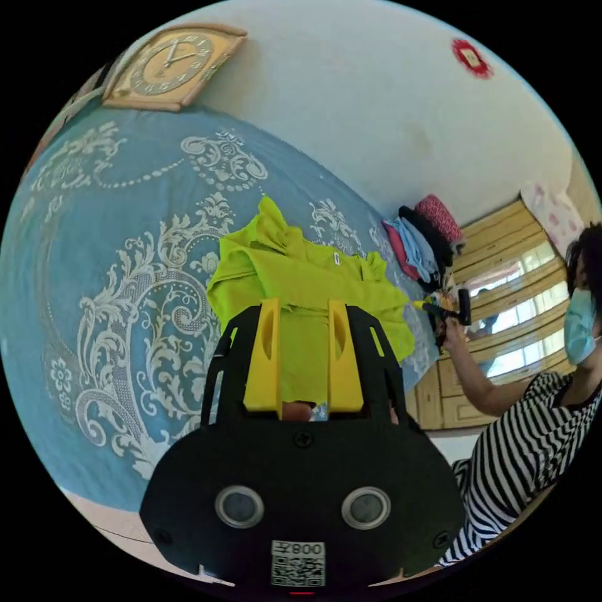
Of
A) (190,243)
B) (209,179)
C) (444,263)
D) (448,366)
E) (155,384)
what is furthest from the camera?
(448,366)

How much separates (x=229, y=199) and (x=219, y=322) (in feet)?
0.80

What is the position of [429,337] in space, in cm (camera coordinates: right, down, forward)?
(75.0, 18.9, 89.4)

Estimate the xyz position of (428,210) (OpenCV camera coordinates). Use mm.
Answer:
(697, -538, 761)

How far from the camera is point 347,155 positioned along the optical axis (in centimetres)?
62.3

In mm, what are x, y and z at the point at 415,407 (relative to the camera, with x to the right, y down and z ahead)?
(1181, 1077, 1480)

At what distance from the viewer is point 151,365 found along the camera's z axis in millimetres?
148

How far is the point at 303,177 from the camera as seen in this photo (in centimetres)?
51.0

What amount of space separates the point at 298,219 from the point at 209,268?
0.880 feet

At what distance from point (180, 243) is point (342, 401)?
0.28 m

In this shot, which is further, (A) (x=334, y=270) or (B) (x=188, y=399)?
(A) (x=334, y=270)

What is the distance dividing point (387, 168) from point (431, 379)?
1826mm

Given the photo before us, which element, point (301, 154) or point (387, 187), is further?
point (387, 187)

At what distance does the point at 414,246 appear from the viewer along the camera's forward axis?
81.1cm

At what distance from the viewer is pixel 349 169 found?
0.69 meters

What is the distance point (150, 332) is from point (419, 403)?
2.14 meters

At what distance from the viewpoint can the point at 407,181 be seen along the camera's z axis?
29.71 inches

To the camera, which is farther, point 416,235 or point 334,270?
point 416,235

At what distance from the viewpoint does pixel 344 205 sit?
25.34 inches

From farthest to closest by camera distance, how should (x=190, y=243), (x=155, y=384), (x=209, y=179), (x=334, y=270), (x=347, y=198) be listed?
1. (x=347, y=198)
2. (x=334, y=270)
3. (x=209, y=179)
4. (x=190, y=243)
5. (x=155, y=384)

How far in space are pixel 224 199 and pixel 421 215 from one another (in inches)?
40.72

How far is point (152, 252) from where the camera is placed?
7.22 inches

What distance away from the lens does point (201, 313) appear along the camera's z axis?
21.3 centimetres
